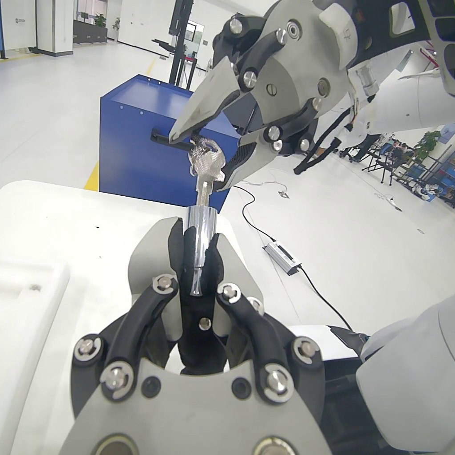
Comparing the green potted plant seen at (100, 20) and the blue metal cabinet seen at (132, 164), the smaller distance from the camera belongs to the blue metal cabinet.
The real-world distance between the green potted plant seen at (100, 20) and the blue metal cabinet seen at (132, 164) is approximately 753.6 cm.
